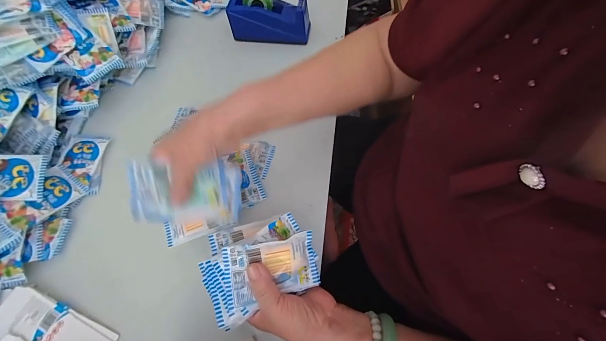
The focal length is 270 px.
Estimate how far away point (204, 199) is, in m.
0.32
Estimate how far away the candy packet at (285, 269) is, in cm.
30.7
